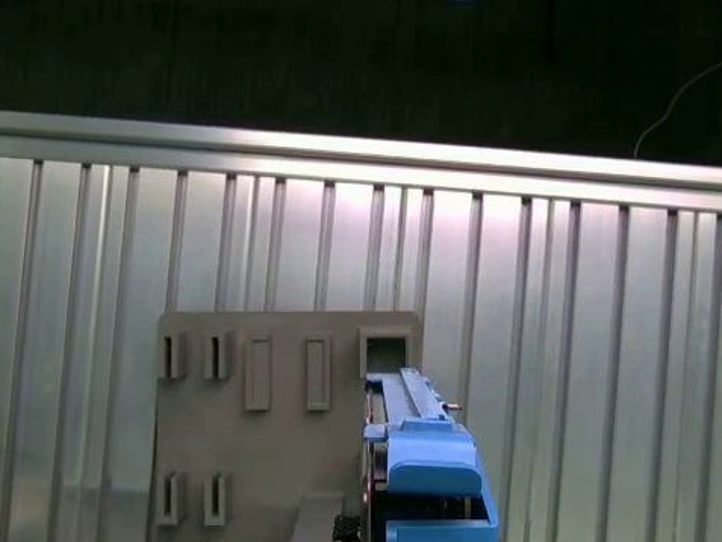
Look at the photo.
Operator: What is the depth value of the disk at 429,536? Tell me briefly.
Robot: 10.3 cm from the camera.
Operator: Between the ribbed table at 651,373 and the ribbed aluminium desk at 621,373, what's the distance? Tell me briefly.
Robot: Somewhere around 2.4 cm.
Operator: Give an estimate of the distance between the disk at 429,536 and the point at 588,133. Answer in a sentence.
Robot: That's roughly 133.9 cm.
Operator: What's the range from the camera to the point at 588,133? Answer in a sentence.
Robot: The depth is 130.2 cm.
Operator: I'm trying to tell which is farther from the camera, the ribbed aluminium desk at 621,373 or the point at 241,37. Answer in a sentence.
Robot: The point at 241,37 is further.
Operator: Say the depth of the point at 150,199. Answer in a sentence.
Robot: The point at 150,199 sits about 48.6 cm away.
